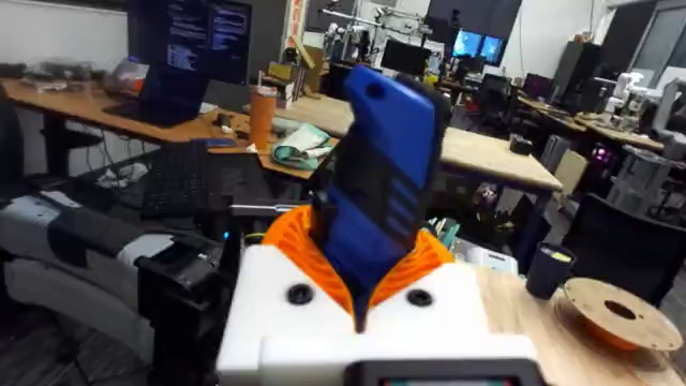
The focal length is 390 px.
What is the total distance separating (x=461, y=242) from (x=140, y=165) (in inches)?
102.86

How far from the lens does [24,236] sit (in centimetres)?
40.2

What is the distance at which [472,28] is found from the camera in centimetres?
620.4

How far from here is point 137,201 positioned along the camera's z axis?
242.3 centimetres

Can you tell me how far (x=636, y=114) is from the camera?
3952mm

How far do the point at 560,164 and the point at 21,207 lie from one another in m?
4.718

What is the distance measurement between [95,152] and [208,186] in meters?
2.040

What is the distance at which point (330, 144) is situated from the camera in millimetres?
1811

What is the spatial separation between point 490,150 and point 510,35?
15.137ft

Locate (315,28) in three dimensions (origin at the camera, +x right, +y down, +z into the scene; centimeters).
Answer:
(-36.8, -181.2, 446.6)

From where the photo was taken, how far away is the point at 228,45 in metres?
1.847

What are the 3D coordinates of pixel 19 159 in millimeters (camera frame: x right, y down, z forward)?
(-1338, -115, 1597)

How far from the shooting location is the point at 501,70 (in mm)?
6321

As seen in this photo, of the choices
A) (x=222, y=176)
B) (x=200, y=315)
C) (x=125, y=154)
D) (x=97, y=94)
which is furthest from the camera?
(x=125, y=154)

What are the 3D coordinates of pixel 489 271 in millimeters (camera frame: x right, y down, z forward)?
(321, 192, 891)

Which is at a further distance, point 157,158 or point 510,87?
point 510,87

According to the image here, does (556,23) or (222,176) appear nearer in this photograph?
(222,176)

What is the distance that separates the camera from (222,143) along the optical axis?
1.570 metres

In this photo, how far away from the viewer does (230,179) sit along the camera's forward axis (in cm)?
101.1

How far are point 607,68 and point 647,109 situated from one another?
1983mm

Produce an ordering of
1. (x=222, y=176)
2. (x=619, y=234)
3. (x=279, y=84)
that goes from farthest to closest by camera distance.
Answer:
(x=279, y=84)
(x=619, y=234)
(x=222, y=176)

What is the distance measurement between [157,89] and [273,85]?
74.3cm

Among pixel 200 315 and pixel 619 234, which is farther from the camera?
pixel 619 234
